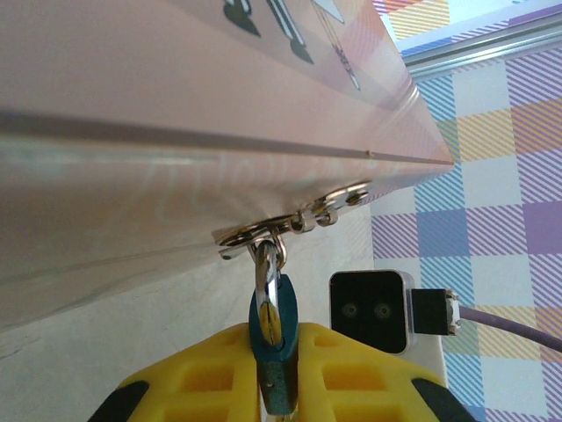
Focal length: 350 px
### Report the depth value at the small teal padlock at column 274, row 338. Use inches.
2.9

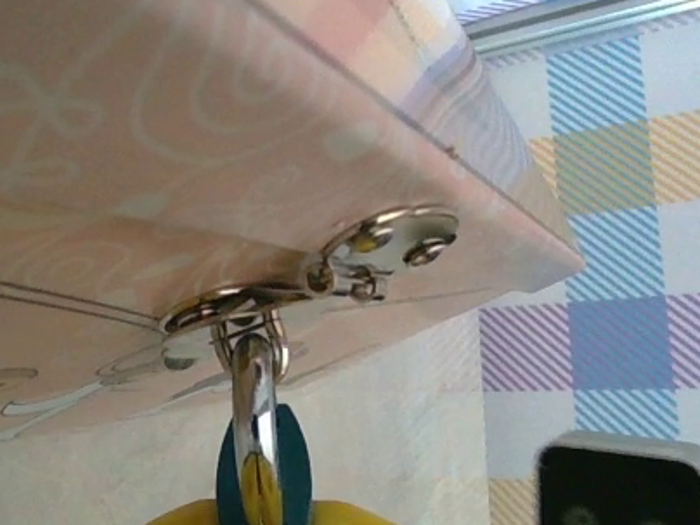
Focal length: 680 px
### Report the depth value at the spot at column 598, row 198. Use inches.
28.3

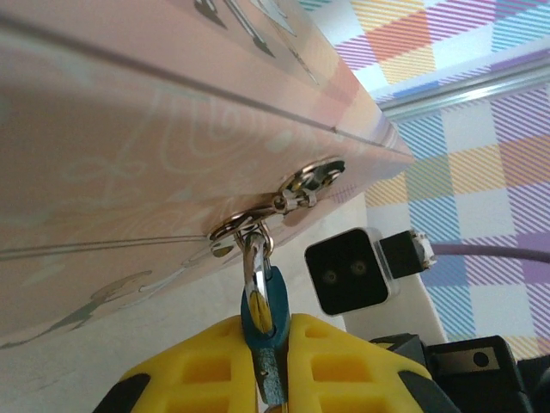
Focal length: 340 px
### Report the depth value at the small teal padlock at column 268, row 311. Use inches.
2.9

